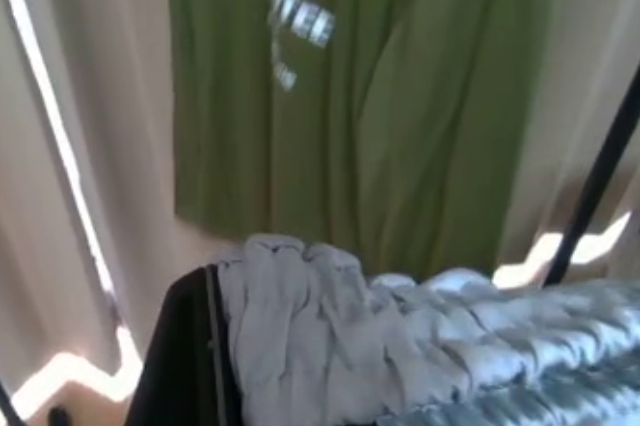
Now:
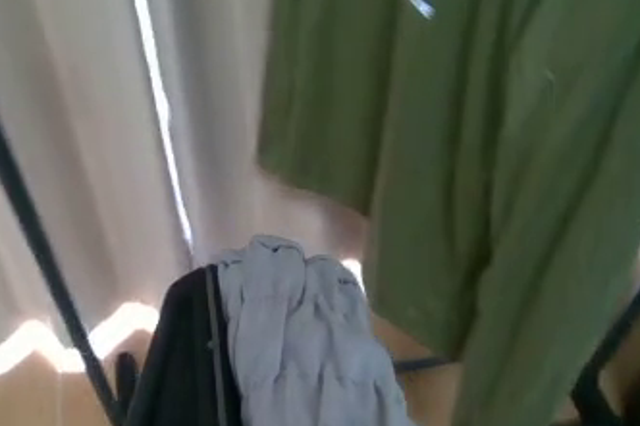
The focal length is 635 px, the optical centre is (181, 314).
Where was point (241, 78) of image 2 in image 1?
[146, 135]
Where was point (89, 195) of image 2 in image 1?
[7, 256]
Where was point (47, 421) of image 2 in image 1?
out of view
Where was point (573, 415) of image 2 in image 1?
out of view
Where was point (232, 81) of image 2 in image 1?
[137, 139]
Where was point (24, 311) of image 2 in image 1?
out of view
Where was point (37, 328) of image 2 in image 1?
out of view
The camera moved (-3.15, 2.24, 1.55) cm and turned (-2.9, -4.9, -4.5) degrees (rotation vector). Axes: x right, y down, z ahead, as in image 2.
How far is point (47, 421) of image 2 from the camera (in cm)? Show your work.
In image 1: out of view, so can't triangulate
Depth ≈ 110.9 cm
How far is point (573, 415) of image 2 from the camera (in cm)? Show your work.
In image 1: out of view, so can't triangulate
Depth ≈ 98.0 cm
